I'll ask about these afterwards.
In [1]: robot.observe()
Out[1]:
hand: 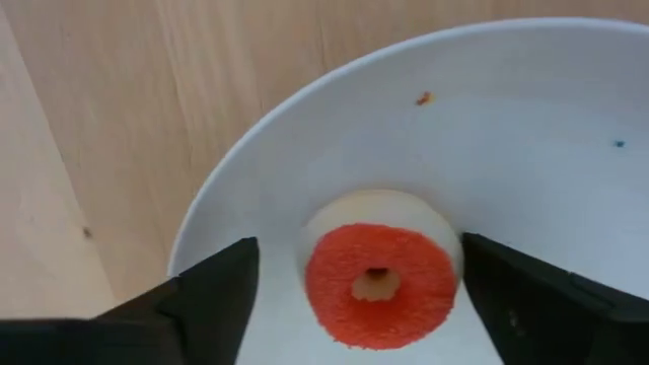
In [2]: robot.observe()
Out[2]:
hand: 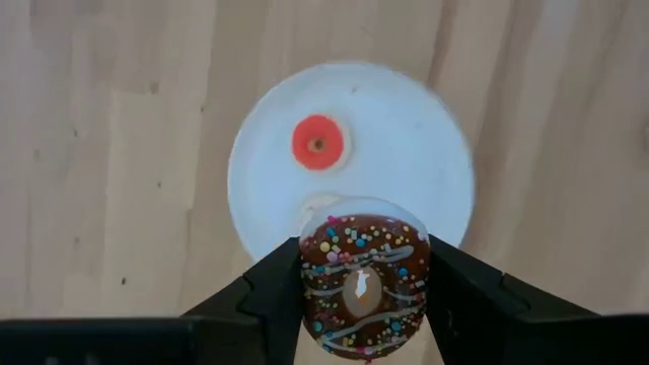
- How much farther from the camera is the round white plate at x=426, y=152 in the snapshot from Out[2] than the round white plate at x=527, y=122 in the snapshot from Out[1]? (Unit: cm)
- 17.1 centimetres
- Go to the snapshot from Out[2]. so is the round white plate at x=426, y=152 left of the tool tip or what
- no
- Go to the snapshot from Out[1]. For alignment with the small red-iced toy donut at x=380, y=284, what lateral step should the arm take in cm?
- right: 0.5 centimetres
